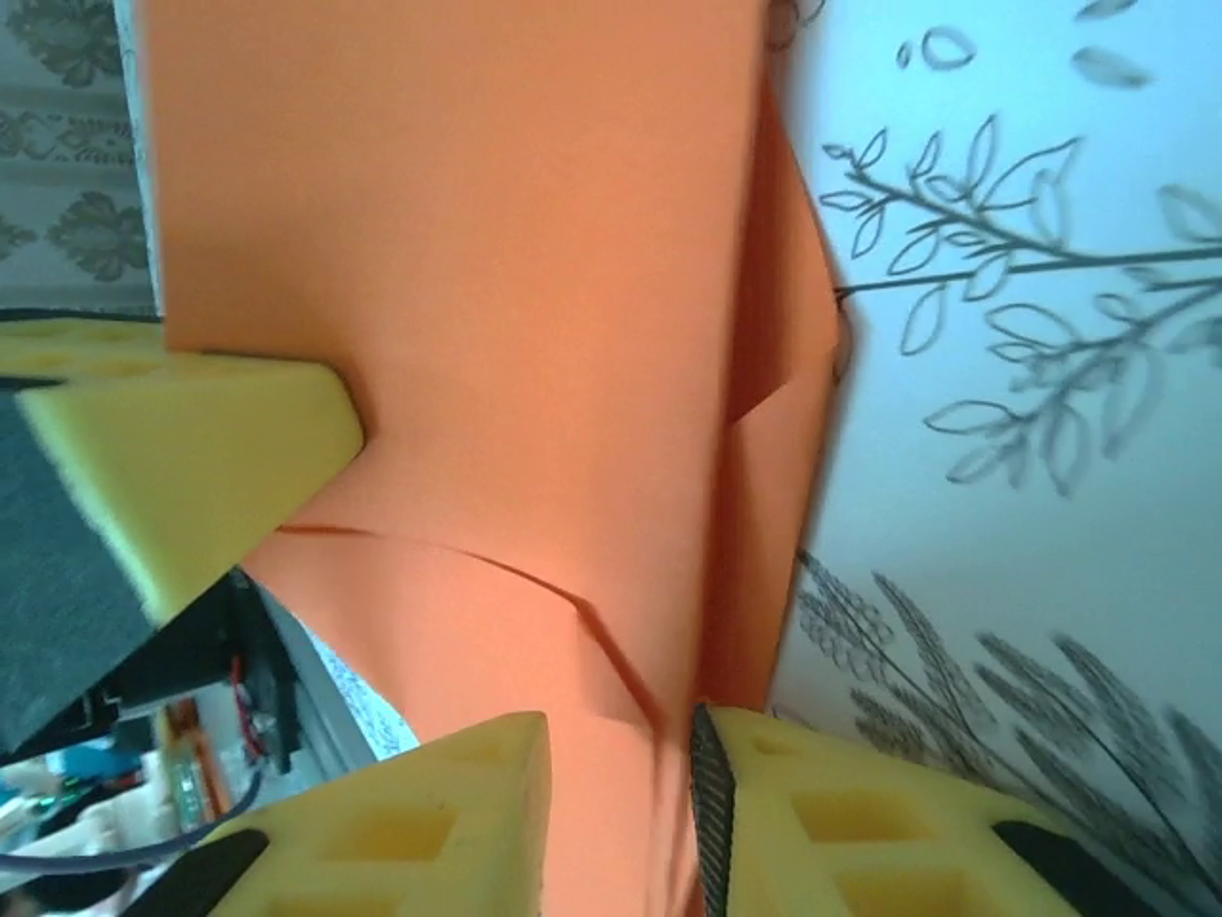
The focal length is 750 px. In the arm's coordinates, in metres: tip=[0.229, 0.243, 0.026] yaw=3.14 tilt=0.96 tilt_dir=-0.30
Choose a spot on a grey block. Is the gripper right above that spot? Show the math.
Grey block: at (73, 619)
Going straight down, the gripper lands at: (693, 712)
Gap right in the picture ≈ -0.054 m
Gap up in the picture ≈ 0.013 m
Picture right, in the arm's axes = (cos(yaw), sin(yaw)) = (cos(3.14), sin(3.14)) = (-1.000, 0.002)
Picture up, in the arm's axes = (-sin(yaw), cos(yaw)) = (-0.002, -1.000)
Move = gap right × picture right + gap up × picture up = -0.054 × (-1.000, 0.002) + 0.013 × (-0.002, -1.000) = (0.054, -0.013) m
New position = tip + move = (0.229, 0.243) + (0.054, -0.013) = (0.283, 0.230) m
Distance to move = √(0.054² + (-0.013)²) = 0.056 m
Lined up (within 0.02 m)? 0.056 ≥ 0.02, so no
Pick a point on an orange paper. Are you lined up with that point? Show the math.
Orange paper: at (527, 214)
Going straight down, the gripper lands at: (693, 712)
Gap right in the picture ≈ -0.019 m
Gap up in the picture ≈ 0.065 m
Picture right, in the arm's axes = (cos(yaw), sin(yaw)) = (cos(3.14), sin(3.14)) = (-1.000, 0.002)
Picture up, in the arm's axes = (-sin(yaw), cos(yaw)) = (-0.002, -1.000)
Move = gap right × picture right + gap up × picture up = -0.019 × (-1.000, 0.002) + 0.065 × (-0.002, -1.000) = (0.019, -0.065) m
New position = tip + move = (0.229, 0.243) + (0.019, -0.065) = (0.248, 0.178) m
Distance to move = √(0.019² + (-0.065)²) = 0.068 m
Lined up (within 0.02 m)? 0.068 ≥ 0.02, so no
